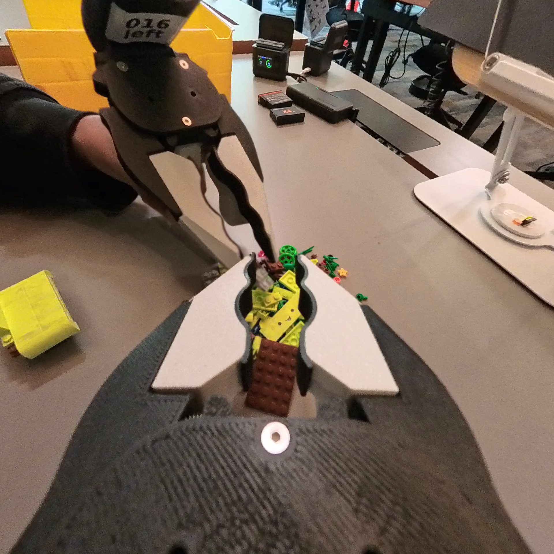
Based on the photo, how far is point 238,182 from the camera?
0.578 ft

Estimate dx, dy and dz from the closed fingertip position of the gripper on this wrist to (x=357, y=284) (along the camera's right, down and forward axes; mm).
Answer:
(83, 22, 86)

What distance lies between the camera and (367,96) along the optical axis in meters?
0.519

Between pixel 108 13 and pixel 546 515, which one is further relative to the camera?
pixel 546 515

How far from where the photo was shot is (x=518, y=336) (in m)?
0.220

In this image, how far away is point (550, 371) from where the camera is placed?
203 mm

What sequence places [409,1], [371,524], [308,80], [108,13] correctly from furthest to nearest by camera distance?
[409,1], [308,80], [108,13], [371,524]

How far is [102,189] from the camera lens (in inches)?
9.46

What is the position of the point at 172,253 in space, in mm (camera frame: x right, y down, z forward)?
(-108, -25, 241)

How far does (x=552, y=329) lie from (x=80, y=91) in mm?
647

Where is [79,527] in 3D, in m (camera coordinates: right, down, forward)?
(-0.033, 0.041, 0.038)

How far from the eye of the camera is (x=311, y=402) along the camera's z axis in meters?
0.175

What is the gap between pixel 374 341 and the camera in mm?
77

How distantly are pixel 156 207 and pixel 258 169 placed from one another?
0.081m

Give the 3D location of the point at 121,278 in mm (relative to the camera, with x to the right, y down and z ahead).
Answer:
(-147, 1, 220)

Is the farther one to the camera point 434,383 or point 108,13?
point 108,13

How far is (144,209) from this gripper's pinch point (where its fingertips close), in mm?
205

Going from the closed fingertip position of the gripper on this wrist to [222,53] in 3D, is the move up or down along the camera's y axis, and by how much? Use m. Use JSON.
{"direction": "up", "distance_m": 0.336}

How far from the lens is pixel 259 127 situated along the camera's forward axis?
401 millimetres

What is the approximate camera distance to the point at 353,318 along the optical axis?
0.086 m

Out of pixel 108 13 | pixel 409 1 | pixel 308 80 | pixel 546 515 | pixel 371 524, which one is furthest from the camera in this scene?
pixel 409 1

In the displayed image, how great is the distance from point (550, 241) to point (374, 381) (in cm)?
38.5

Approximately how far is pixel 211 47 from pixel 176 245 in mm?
333

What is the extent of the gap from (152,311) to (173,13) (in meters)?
0.197

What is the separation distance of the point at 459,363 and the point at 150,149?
0.946 ft

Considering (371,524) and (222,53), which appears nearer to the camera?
(371,524)

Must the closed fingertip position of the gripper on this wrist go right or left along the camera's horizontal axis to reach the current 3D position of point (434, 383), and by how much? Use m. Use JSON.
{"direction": "right", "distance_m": 0.044}
